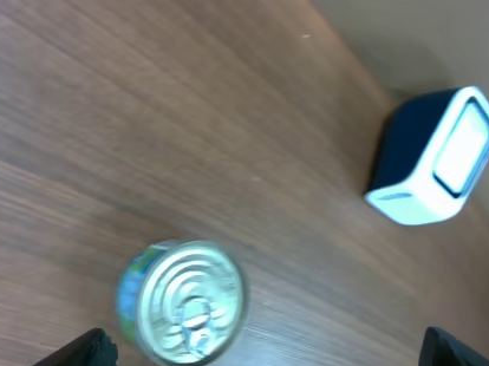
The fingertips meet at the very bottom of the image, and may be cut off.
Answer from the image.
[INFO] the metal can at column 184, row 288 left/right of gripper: left
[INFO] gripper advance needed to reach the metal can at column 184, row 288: 10.7 centimeters
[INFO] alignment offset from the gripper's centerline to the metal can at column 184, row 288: left: 4.7 centimeters, then down: 6.3 centimeters
